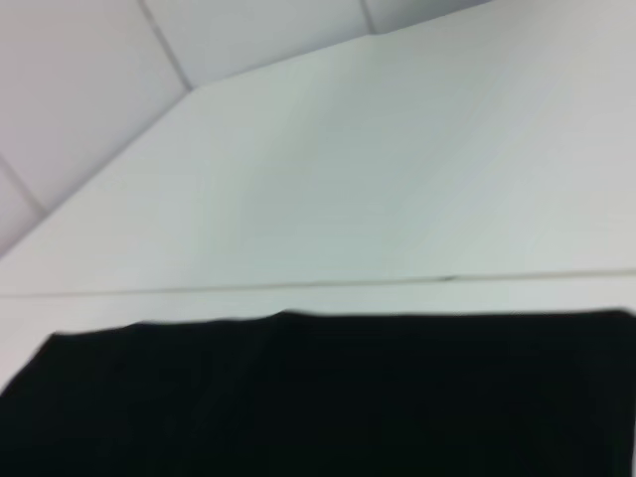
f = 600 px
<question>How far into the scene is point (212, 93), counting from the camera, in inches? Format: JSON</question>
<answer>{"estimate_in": 44.0}</answer>
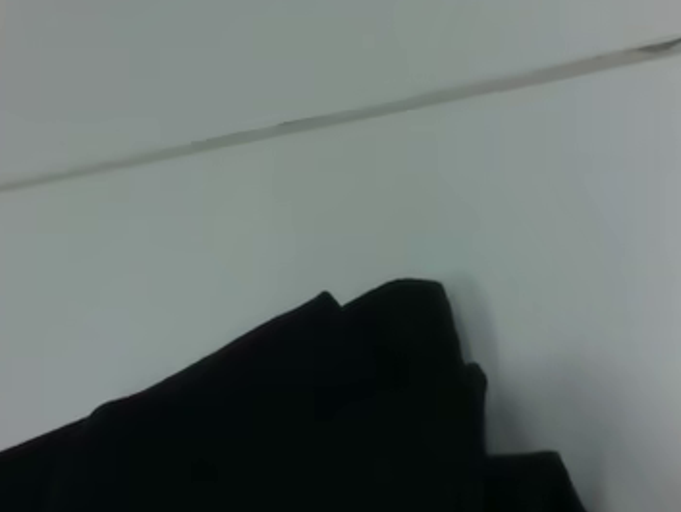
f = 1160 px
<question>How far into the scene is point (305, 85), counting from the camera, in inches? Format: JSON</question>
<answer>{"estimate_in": 14.6}</answer>
